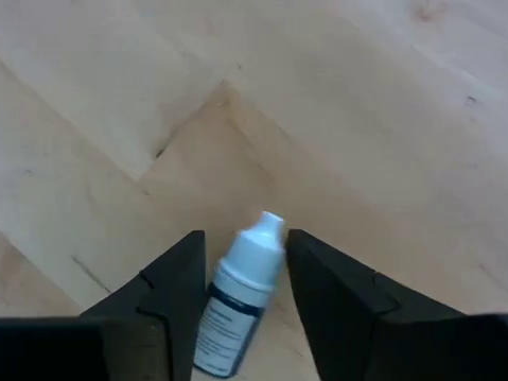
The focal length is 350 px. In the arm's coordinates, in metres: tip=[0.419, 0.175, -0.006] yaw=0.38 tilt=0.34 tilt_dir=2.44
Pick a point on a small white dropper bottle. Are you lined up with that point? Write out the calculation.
Small white dropper bottle: at (240, 297)
Where the gripper would land: (255, 249)
Error right in the image ≈ -0.004 m
Error up in the image ≈ -0.012 m
Image right, in the arm's axes = (cos(yaw), sin(yaw)) = (cos(0.38), sin(0.38)) = (0.929, 0.371)
Image up, in the arm's axes = (-sin(yaw), cos(yaw)) = (-0.371, 0.929)
Move = error right × image right + error up × image up = -0.004 × (0.929, 0.371) + (-0.012) × (-0.371, 0.929) = (0.001, -0.013) m
Target = tip + move = (0.419, 0.175) + (0.001, -0.013) = (0.420, 0.162) m
Length of the move = √(0.001² + (-0.013)²) = 0.013 m
Lined up (within 0.02 m)? 0.013 < 0.02, so yes
